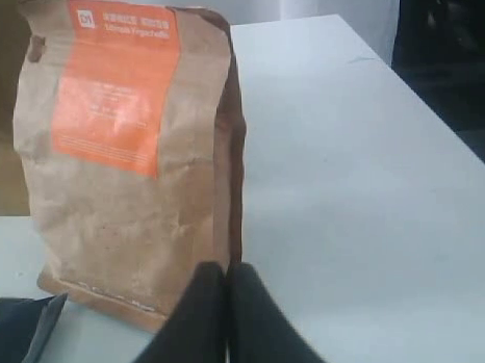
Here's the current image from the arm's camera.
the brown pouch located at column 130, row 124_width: 13.4 cm
